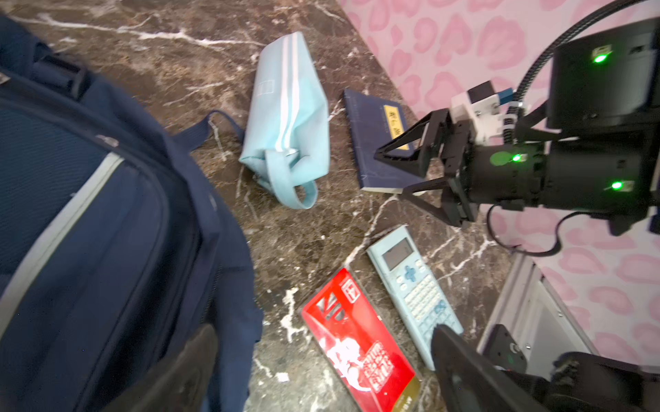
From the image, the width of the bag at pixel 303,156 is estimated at 10 centimeters.
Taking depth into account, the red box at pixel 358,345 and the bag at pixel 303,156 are 21 centimeters apart.
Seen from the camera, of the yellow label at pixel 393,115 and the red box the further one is the yellow label.
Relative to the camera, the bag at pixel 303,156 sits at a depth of 27 centimeters.
